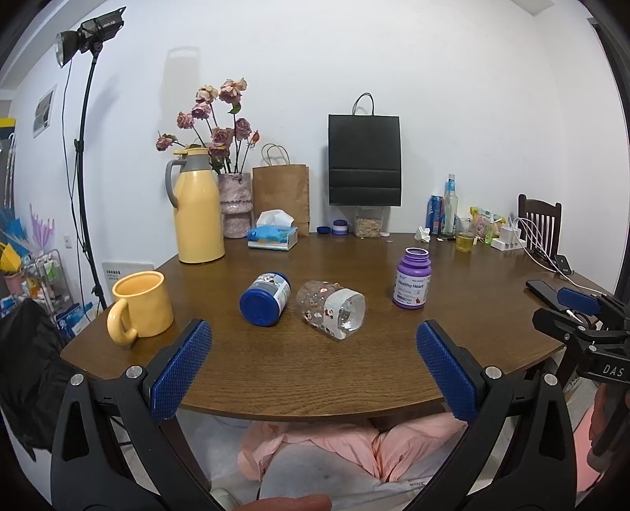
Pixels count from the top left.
1. Which would survive longer if the image were gradually cropped from the right: the blue-lidded jar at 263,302 or the purple bottle at 414,267?
The blue-lidded jar.
2. To crop the purple bottle at 414,267 out of this picture while leaving the yellow mug in, which edge, right or left, should the crop come from?
Right.
3. If the image were wrongly displayed as its mirror image, which way would one look from the yellow mug to find the blue-lidded jar, right or left?
Left.
